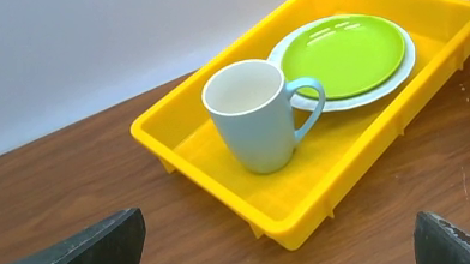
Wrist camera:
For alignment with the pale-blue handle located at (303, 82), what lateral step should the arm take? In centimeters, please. 1 centimeter to the right
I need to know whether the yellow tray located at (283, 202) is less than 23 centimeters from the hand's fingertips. no
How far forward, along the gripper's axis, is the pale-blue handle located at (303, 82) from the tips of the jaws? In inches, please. about 11 inches
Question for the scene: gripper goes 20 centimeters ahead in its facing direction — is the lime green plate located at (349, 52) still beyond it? yes
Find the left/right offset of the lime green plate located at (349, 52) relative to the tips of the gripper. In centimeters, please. 7 centimeters to the right
